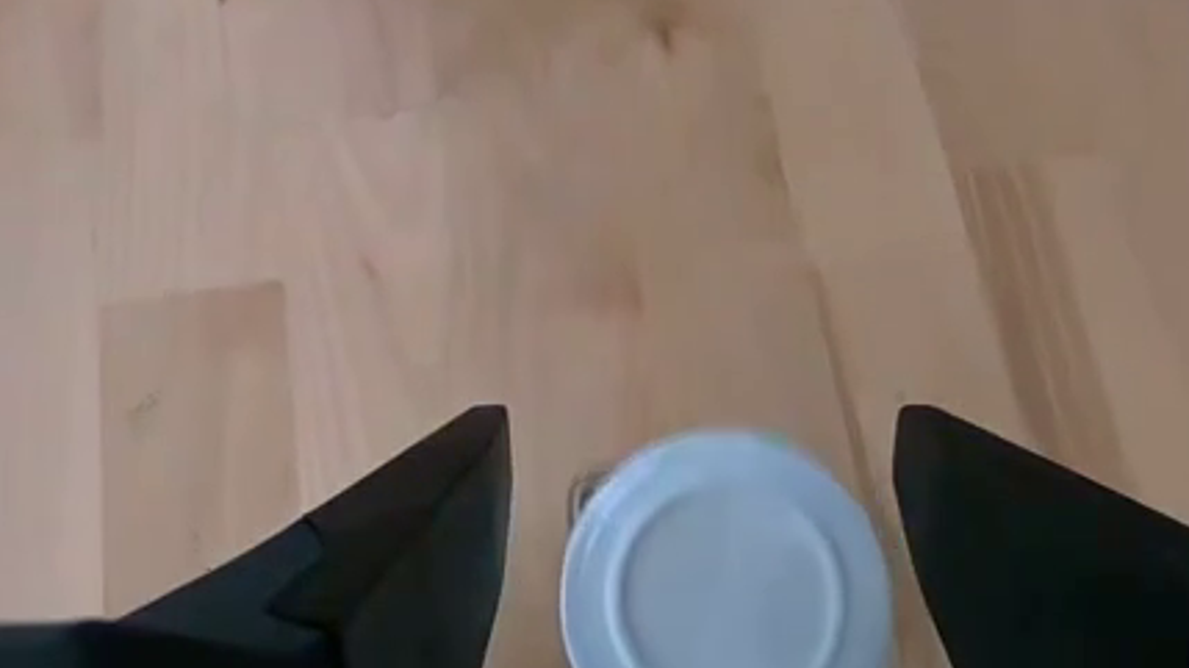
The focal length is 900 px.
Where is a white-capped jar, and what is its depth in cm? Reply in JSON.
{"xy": [721, 602], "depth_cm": 11.9}
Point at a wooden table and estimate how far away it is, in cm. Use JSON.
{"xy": [142, 212], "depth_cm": 24.1}
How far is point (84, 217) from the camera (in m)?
0.240
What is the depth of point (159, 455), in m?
0.223
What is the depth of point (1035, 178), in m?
0.257
